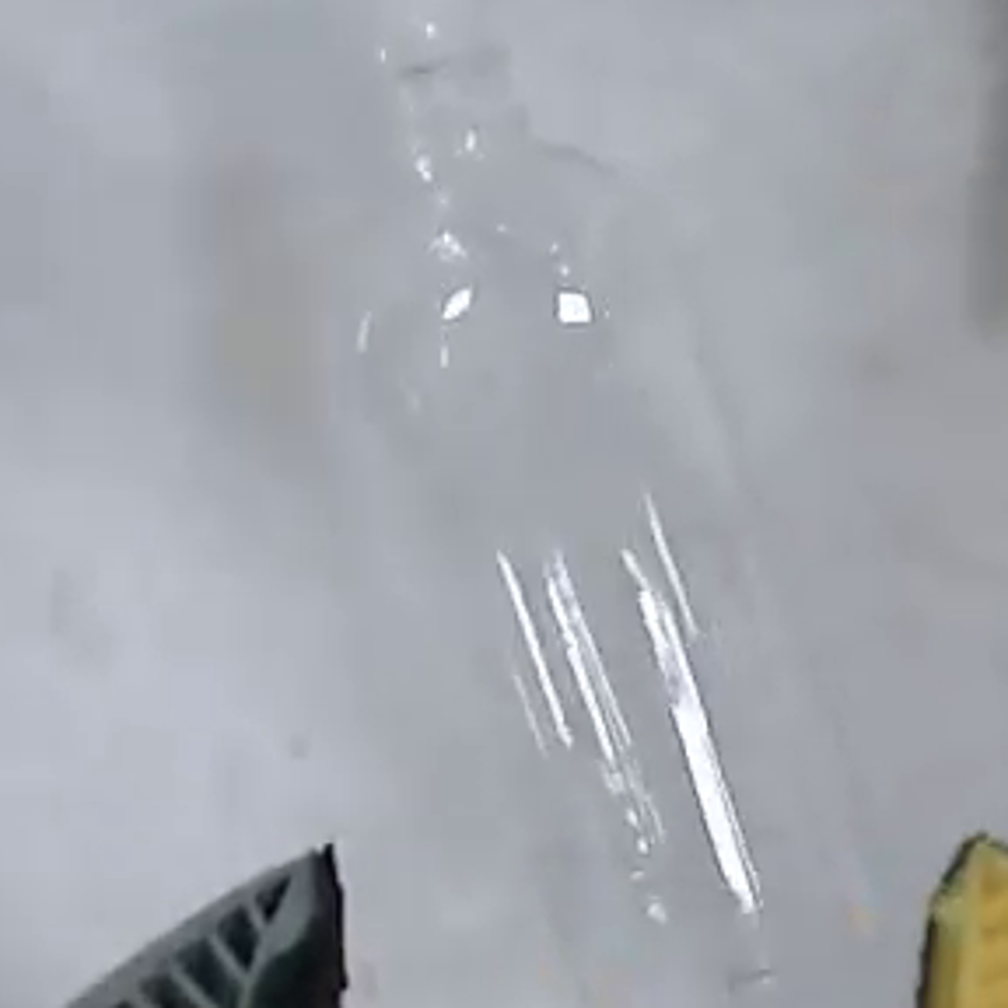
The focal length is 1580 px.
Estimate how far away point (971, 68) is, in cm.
18.1
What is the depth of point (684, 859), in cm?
21.0
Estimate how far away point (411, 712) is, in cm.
20.3
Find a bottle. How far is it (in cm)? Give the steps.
Position in the image: (586, 565)
Edges: (395, 621), (707, 478)
Span in the image = sqrt((707 - 395)^2 + (621 - 478)^2) = 343 px
Physical span ≈ 4.3 cm
Distance = focal length * physical span / span in the image = 1580 * 4.3 / 343 = 19.8 cm
